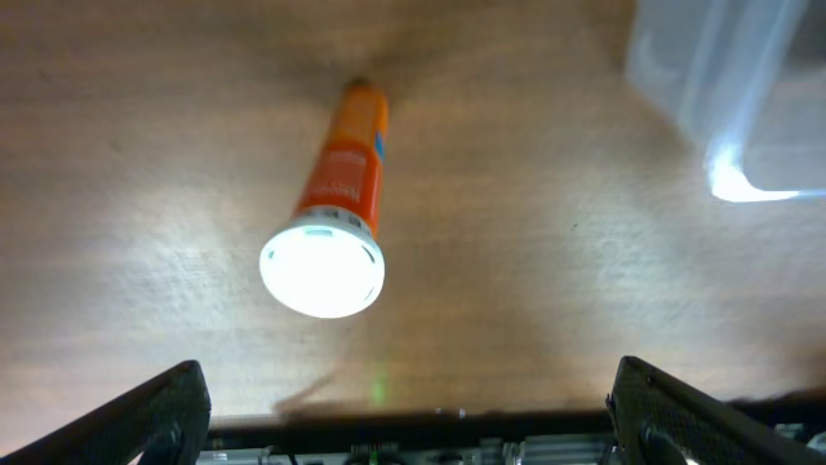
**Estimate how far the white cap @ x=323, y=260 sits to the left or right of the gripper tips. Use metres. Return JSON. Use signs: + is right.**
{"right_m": -0.025}

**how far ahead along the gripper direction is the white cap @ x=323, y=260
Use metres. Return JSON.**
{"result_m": 0.035}

